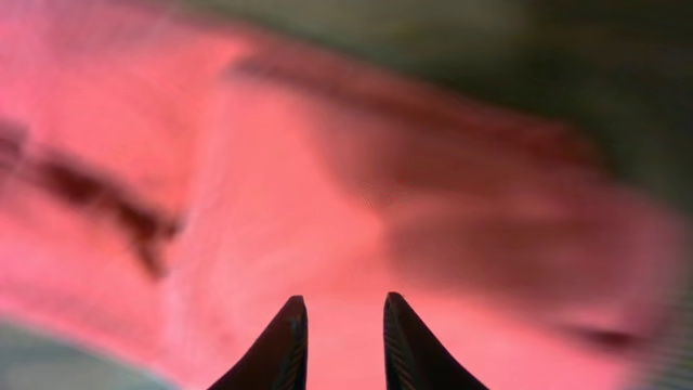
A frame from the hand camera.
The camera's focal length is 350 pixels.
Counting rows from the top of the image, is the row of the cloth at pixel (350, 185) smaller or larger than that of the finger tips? smaller
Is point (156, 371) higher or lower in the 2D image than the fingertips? lower
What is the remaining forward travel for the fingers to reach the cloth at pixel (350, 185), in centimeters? 8.3 centimeters
